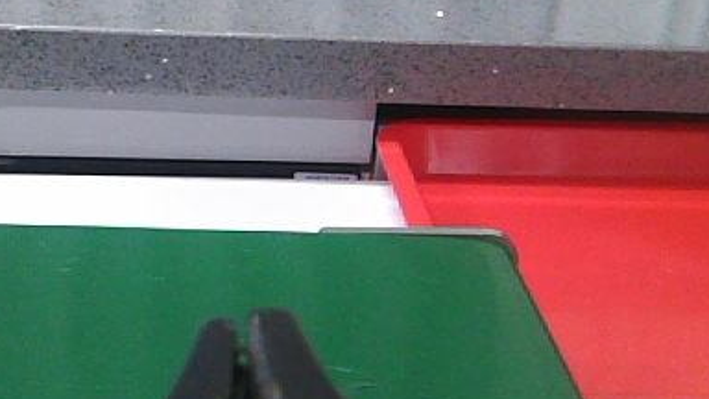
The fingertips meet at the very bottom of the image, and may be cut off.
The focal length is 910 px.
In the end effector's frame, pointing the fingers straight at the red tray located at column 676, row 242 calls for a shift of 22.8 cm right and 15.4 cm down.
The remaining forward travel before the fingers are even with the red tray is 34.2 cm.
